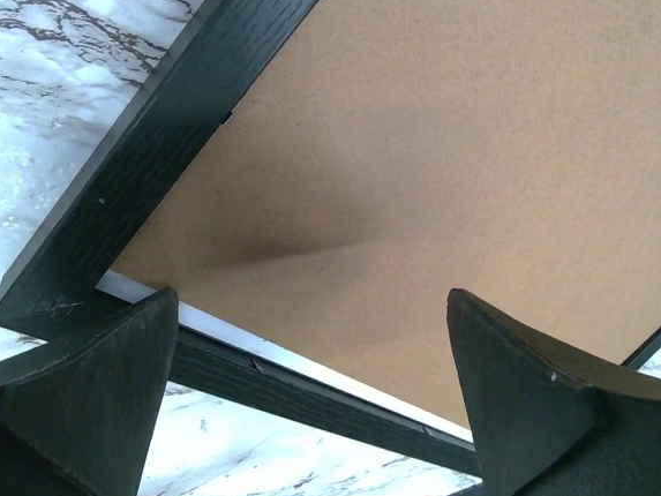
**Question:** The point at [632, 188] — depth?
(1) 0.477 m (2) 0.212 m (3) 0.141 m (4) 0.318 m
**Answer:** 2

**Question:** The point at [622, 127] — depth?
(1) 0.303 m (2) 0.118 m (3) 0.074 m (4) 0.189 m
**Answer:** 4

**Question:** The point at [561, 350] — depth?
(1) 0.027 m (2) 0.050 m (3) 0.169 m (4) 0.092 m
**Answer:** 4

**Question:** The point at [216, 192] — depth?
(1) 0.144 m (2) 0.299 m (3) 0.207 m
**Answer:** 1

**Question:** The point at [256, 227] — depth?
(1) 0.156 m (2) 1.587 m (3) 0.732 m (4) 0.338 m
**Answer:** 1

